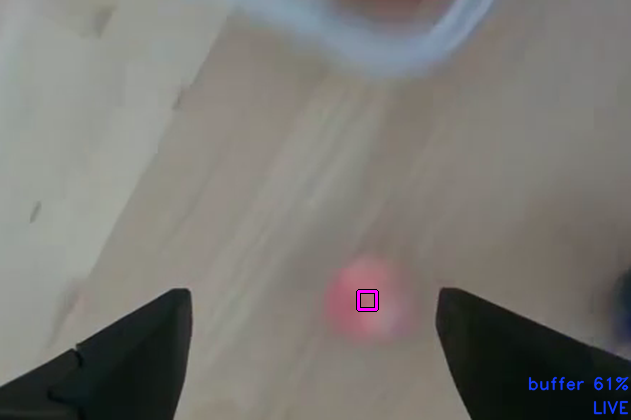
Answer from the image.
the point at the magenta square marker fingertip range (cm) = 7.8
